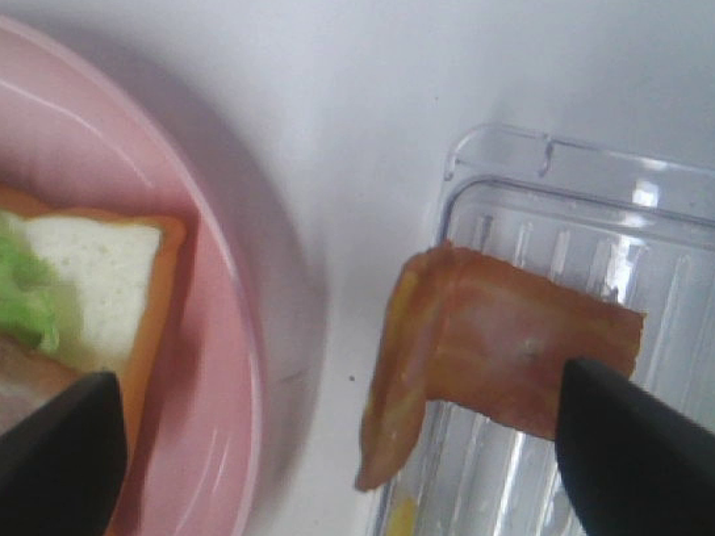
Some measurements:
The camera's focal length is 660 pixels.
<question>Give me the depth of the surface at (191, 67). Round it.</question>
<answer>The surface at (191, 67) sits about 19 centimeters away.</answer>
<question>For this image, determine the depth of the surface at (391, 188). Round it.</question>
<answer>The surface at (391, 188) sits about 19 centimeters away.</answer>
<question>Less than 40 centimeters from the camera: is that where the surface at (276, 30) is?</question>
<answer>yes</answer>
<question>From this vantage point, how far off is the surface at (239, 118)? Round it.</question>
<answer>It's 19 centimeters away.</answer>
<question>Q: distance between the surface at (276, 30) and the surface at (506, 451)? Round it.</question>
<answer>I get 14 centimeters.</answer>
<question>How much distance separates the camera from the surface at (132, 317)? Round it.</question>
<answer>It's roughly 17 centimeters from the lens.</answer>
<question>Estimate the true distance between the surface at (132, 317) and the surface at (191, 67). Round it.</question>
<answer>About 7 centimeters.</answer>
<question>depth of the surface at (506, 451)
Round it.</question>
<answer>About 19 centimeters.</answer>
